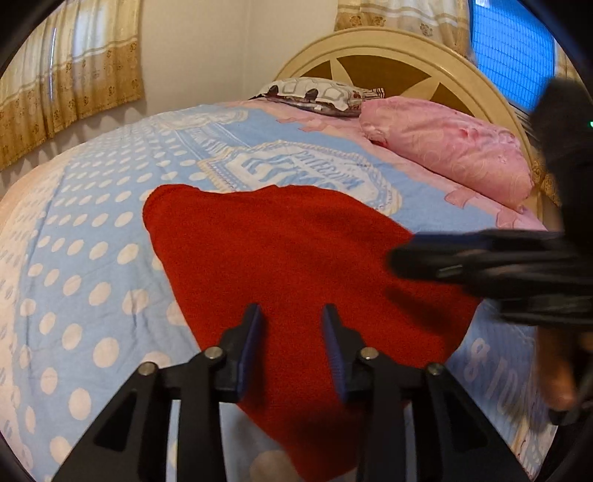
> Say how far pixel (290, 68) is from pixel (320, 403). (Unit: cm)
173
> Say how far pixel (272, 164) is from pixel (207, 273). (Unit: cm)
29
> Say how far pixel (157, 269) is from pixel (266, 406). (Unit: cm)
18
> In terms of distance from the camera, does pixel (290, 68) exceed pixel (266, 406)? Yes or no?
yes
